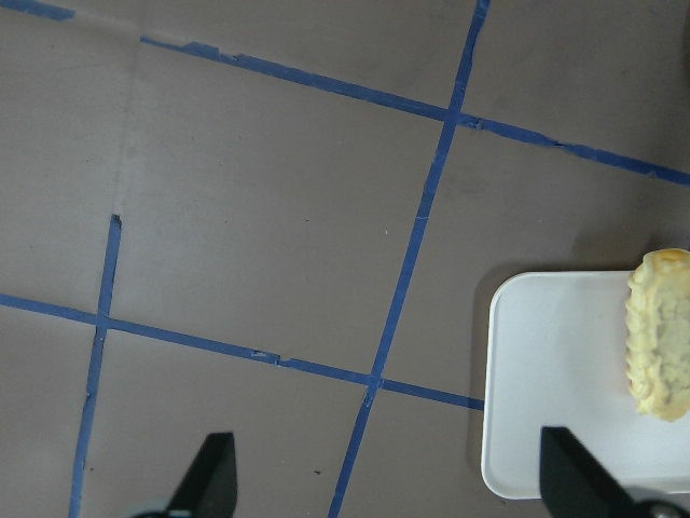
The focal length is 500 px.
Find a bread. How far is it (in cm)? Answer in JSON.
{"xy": [658, 307], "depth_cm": 39.7}
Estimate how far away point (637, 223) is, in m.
0.425
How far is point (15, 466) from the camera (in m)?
0.464
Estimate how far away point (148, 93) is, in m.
0.392
